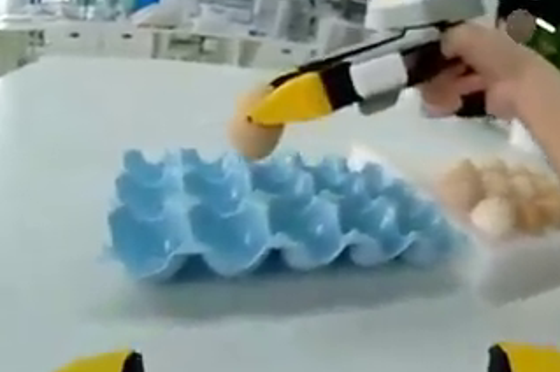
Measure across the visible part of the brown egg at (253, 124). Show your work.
True span ≈ 4.3 cm
Edge pixels: (244, 94), (263, 157)
Span in the image = √((263 − 244)² + (157 − 94)²) = 66 px
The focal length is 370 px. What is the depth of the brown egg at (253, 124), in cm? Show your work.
Distance = focal length × true span ÷ span in the image = 370 × 4.3 ÷ 66 = 24.1 cm
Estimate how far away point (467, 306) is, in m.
0.230
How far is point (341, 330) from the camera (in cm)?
19.5
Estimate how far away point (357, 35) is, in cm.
303.8
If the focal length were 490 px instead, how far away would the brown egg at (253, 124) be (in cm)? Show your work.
Distance = focal length × true span ÷ span in the image = 490 × 4.3 ÷ 66 = 31.9 cm
